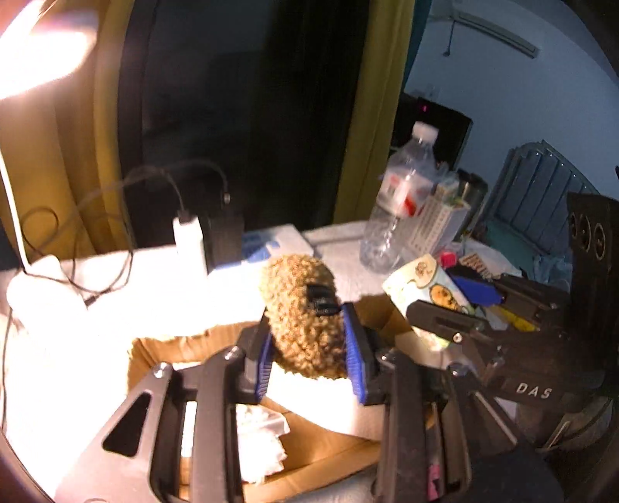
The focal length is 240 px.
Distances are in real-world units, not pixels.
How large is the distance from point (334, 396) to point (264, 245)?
0.209 m

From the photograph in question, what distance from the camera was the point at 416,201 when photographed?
0.899 feet

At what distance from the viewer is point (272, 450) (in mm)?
119

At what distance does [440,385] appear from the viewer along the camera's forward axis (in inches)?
2.49

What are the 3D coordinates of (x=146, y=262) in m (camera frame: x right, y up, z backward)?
(-0.215, -0.017, -0.265)

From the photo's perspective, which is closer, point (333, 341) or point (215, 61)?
point (333, 341)

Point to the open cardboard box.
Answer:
(333,457)

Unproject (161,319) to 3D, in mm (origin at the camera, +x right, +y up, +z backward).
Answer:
(-160, -76, -217)

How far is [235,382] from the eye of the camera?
0.070m

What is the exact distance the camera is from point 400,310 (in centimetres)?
14.8

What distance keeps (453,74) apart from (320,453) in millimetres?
2220

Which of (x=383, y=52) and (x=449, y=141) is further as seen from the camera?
(x=449, y=141)

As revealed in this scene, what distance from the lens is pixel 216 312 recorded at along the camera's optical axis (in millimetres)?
243

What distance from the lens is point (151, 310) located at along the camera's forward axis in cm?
22.1

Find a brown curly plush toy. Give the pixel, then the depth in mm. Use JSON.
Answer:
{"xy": [304, 317], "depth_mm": 94}

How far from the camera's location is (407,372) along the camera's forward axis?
0.217ft

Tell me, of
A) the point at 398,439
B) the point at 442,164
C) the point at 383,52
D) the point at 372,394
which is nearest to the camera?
the point at 398,439

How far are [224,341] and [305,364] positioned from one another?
10.7 centimetres

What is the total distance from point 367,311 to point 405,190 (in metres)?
0.153
